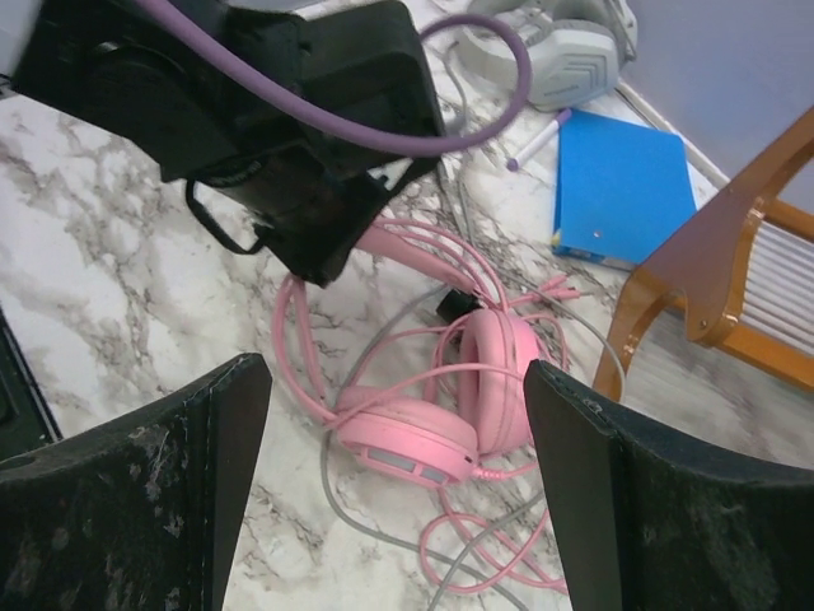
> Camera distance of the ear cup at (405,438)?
That's 30.8cm.
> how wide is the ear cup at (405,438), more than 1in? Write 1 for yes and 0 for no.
1
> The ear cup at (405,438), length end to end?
About 8.4cm.
